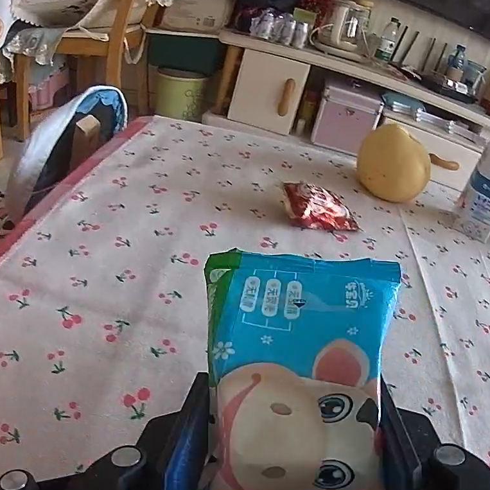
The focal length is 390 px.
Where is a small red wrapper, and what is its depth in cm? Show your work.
Location: (317, 198)
Edges: (318, 229), (323, 187)
Size in the image = √((323 − 318)² + (229 − 187)²) = 42 px
True size ≈ 3.5 cm
Depth = focal length × true size / size in the image = 390 × 3.5 / 42 = 32.5 cm
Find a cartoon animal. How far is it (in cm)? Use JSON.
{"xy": [294, 446], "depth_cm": 9.1}
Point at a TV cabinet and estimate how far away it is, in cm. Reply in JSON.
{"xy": [359, 74], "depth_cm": 124.6}
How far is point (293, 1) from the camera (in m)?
1.211
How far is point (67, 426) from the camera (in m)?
0.151
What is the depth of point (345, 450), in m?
0.091
